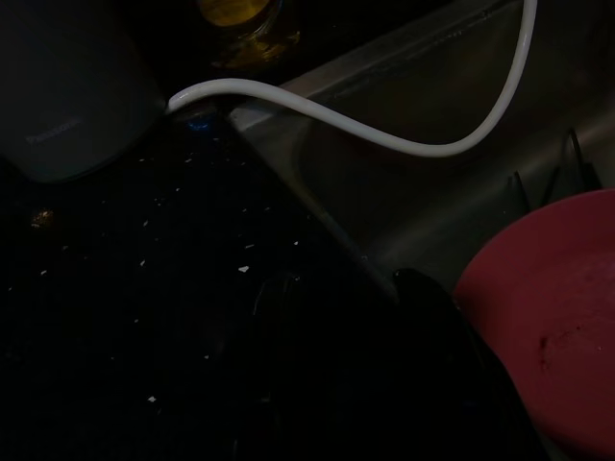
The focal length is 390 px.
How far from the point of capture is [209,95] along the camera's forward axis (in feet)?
0.92

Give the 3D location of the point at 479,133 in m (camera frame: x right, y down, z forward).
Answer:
(0.148, -0.084, 0.344)

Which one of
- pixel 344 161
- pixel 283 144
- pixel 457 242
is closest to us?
pixel 283 144

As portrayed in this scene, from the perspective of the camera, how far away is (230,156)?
22.2 cm

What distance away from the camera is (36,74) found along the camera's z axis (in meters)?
0.20

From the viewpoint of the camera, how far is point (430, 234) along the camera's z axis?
0.41 meters

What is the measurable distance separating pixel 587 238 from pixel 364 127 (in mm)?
164

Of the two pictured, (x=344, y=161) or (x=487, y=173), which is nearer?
(x=344, y=161)

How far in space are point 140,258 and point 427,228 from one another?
0.31 metres

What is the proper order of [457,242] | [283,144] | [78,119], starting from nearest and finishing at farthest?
[78,119] → [283,144] → [457,242]

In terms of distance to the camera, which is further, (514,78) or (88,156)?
(514,78)

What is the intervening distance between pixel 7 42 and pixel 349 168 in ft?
0.78

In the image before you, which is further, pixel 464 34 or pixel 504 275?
pixel 464 34

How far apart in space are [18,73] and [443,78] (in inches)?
12.26

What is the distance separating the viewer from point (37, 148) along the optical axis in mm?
223

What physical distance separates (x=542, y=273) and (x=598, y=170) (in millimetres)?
277

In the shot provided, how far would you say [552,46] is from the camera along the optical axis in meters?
0.39

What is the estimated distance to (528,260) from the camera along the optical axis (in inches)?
9.93

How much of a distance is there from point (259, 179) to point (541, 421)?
0.763 feet

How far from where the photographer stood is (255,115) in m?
0.30

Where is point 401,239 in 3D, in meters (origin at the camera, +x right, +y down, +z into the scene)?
(0.093, 0.011, 0.406)

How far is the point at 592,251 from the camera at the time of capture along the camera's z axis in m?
0.24

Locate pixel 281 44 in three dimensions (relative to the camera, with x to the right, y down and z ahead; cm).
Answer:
(-2.5, -15.0, 31.6)
